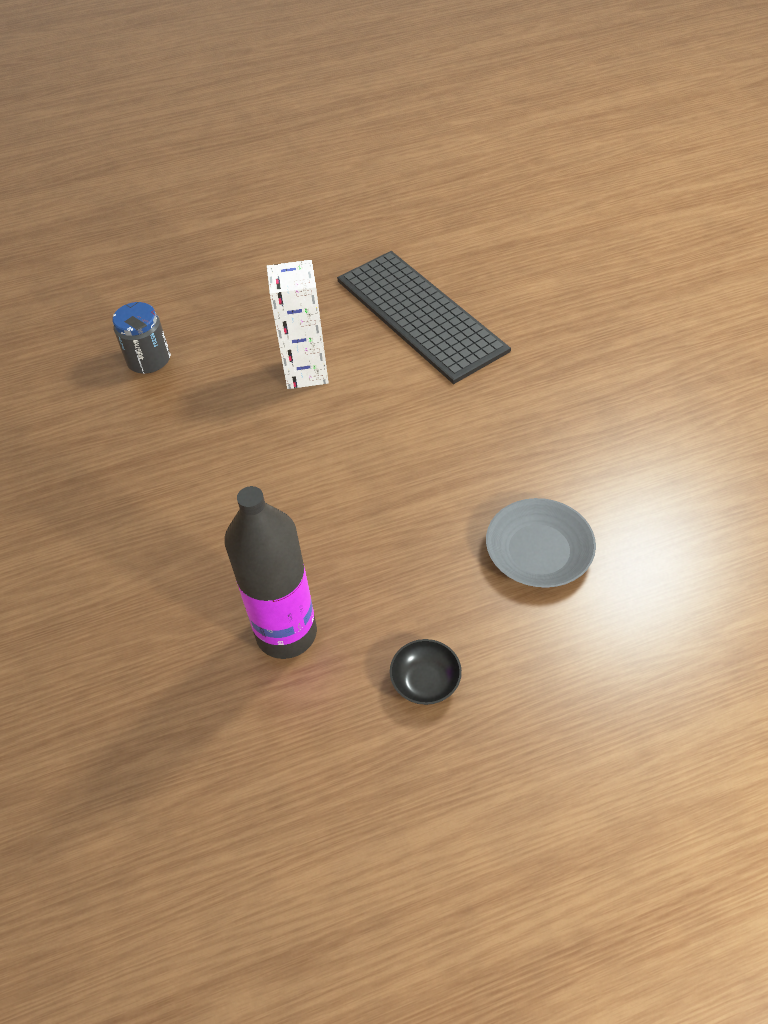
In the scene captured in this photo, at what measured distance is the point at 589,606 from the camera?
1.260 meters

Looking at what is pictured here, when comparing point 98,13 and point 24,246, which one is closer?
point 24,246

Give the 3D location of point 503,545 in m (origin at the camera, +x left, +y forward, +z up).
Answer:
(-0.178, 1.320, -0.050)

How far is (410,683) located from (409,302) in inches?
30.20

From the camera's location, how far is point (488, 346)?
156.6 centimetres

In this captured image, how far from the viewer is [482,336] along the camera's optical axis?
1.583m

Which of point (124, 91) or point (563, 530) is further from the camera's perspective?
point (124, 91)

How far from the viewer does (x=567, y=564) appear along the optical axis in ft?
4.258

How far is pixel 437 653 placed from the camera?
1.212 m

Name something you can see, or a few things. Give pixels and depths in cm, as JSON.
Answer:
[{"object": "bottle", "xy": [271, 576], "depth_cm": 106.7}, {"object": "jar", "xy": [141, 337], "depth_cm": 151.8}]

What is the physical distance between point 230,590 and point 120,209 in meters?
1.023

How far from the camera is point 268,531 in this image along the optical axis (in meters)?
1.032

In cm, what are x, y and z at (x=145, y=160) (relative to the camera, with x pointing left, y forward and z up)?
(54.0, 200.7, 79.6)

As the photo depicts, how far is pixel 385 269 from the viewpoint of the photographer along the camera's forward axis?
1.713 m

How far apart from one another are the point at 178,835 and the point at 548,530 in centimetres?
67.0

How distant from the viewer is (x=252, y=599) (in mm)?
1114

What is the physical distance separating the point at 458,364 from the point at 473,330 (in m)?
0.092

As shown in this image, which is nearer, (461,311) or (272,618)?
(272,618)
